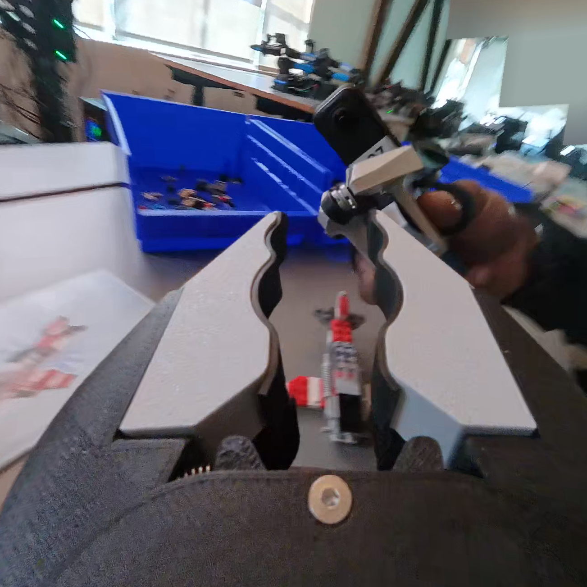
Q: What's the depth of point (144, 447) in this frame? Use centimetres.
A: 6.7 centimetres
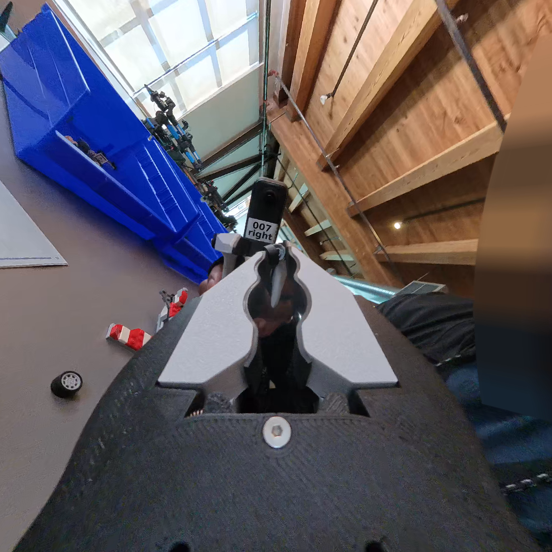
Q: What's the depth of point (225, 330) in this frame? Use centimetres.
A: 8.0 centimetres
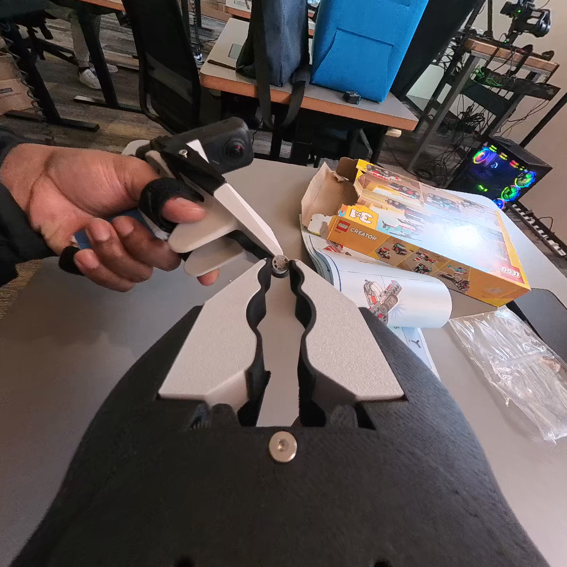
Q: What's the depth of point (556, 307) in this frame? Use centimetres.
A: 36.1 centimetres
